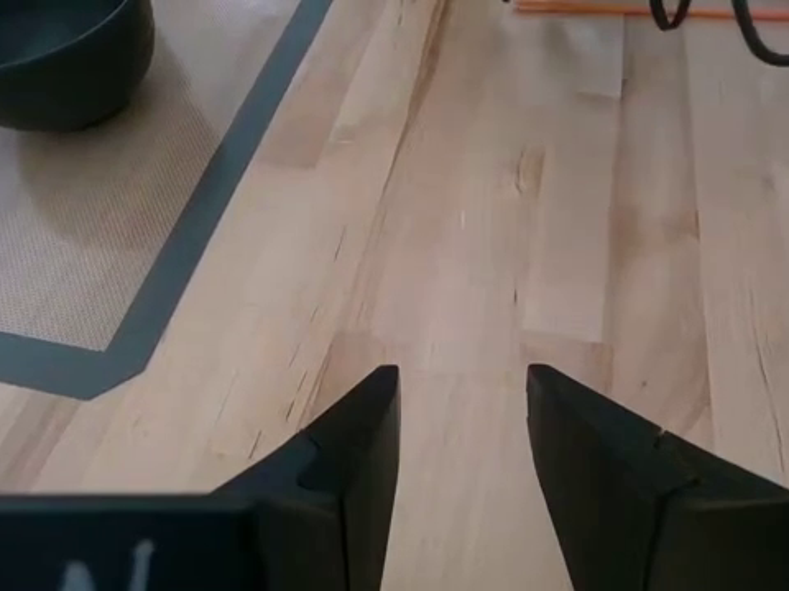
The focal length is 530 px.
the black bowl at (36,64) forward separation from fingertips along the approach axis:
0.205 m
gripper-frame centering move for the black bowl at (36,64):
Left by 0.211 m, up by 0.078 m
